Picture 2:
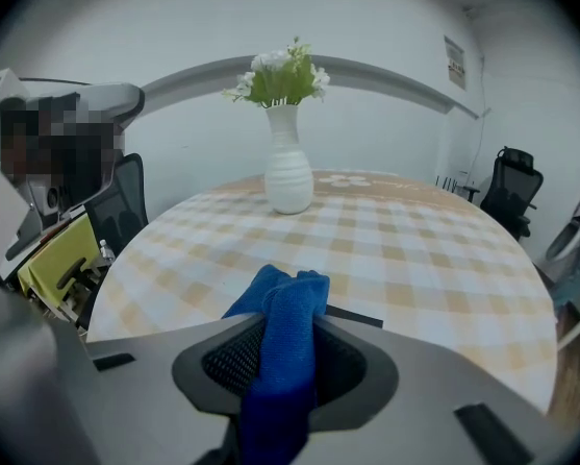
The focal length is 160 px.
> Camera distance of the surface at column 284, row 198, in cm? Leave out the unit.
29.3
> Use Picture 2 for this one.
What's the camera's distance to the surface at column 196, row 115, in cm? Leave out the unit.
85.1
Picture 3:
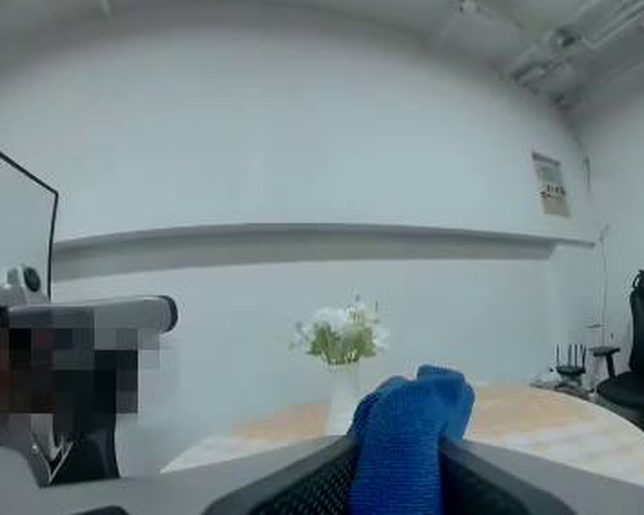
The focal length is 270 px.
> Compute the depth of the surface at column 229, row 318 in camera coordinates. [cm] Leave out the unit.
131.5
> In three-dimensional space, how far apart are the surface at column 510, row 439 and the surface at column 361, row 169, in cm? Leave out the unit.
131.1
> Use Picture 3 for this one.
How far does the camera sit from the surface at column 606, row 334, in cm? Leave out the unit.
142.9
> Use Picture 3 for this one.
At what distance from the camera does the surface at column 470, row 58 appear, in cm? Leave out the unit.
172.4
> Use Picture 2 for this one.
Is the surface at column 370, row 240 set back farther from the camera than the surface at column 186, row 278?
yes
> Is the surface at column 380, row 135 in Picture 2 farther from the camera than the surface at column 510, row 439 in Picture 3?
yes
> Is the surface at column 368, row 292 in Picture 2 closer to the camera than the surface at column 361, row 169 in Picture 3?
yes
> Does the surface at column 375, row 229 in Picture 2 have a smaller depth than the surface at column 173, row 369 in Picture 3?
yes
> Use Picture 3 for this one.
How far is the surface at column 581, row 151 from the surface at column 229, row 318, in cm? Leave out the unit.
307.0
